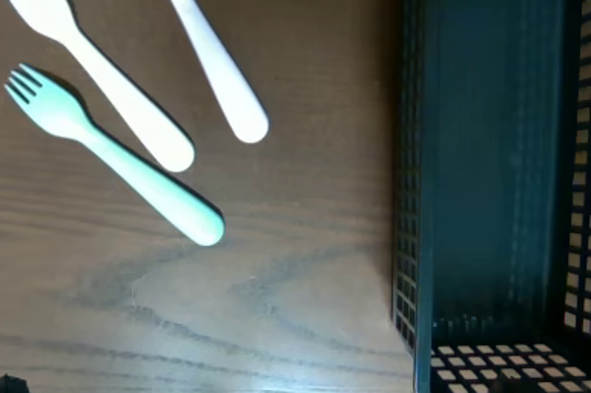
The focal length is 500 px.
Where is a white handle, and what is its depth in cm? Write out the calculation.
Location: (152, 126)
Endpoints: (64, 40), (190, 166)
Size in the image = √((190 - 64)² + (166 - 40)²) = 178 px
Real size ≈ 10.6 cm
Distance = focal length · real size / size in the image = 500 · 10.6 / 178 = 29.8 cm
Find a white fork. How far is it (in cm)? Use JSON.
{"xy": [40, 3], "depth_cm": 29.0}
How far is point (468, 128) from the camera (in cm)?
30.7
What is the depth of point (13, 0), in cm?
29.0
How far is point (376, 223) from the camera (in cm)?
31.5
